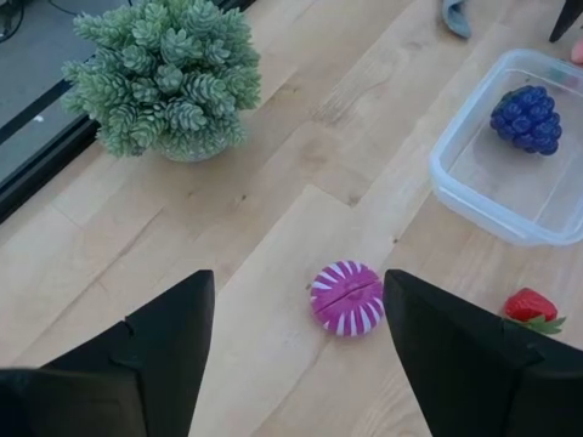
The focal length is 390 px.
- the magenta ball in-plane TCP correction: 4.6 cm right and 8.9 cm down
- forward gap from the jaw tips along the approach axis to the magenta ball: 14.4 cm
